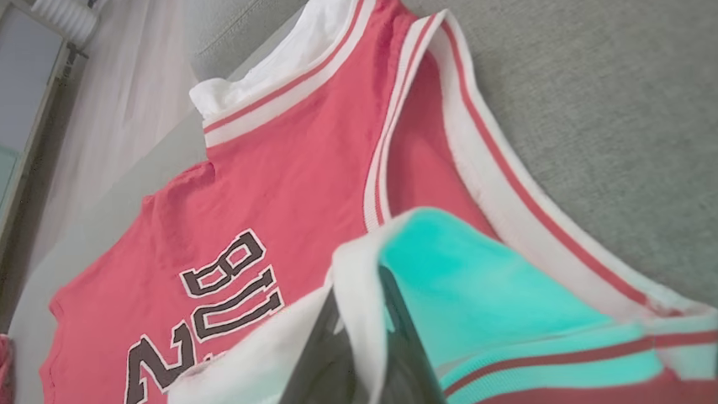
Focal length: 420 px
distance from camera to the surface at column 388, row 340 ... 76mm
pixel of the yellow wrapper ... No yellow wrapper in this image
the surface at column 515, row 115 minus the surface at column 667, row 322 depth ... 61mm
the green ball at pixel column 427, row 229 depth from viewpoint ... Not found
